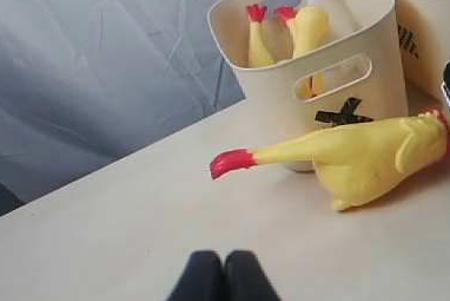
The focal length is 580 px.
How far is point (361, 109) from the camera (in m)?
0.592
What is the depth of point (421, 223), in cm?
52.6
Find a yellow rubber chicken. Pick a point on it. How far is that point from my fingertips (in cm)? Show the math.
Where the fingertips would meet: pixel (227, 290), depth ~ 12.0 cm
Yellow rubber chicken: pixel (363, 159), depth ~ 52.4 cm
Ahead = object depth - fingertip depth = 52.4 - 12.0 = 40.4 cm
Right of the fingertips ~ 12.8 cm
Down from the fingertips ~ -1.0 cm
Total distance = sqrt(ahead**2 + right**2 + down**2) = sqrt(40.4**2 + 12.8**2 + (-1.0)**2) = 42.4 cm
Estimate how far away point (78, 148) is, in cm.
105.6
